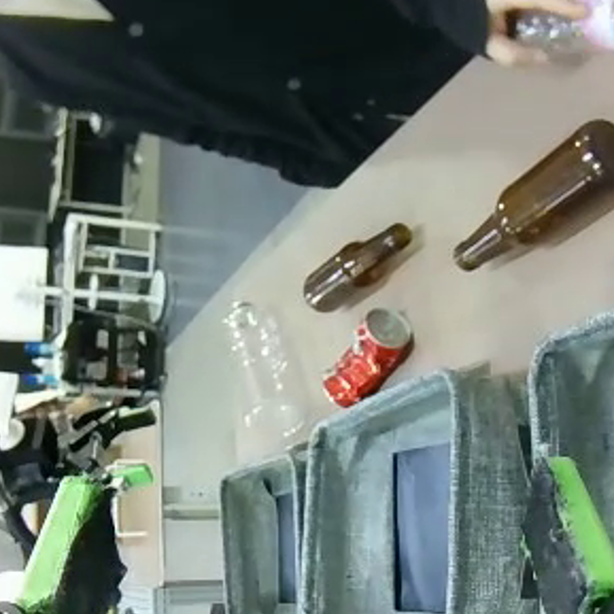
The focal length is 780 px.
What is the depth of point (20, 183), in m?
5.925
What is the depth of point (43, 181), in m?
6.001
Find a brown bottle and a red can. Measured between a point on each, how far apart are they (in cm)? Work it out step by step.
Brown bottle: at (581, 175), depth ≈ 51.0 cm
Red can: at (383, 343), depth ≈ 78.1 cm
Difference in the image plane ≈ 16.9 cm
Depth difference = 78.1 - 51.0 = 27.1 cm
Straight-line distance = √(difference in the image plane² + depth difference²) = √(16.9² + 27.1²) = 31.9 cm
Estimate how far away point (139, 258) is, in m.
5.348
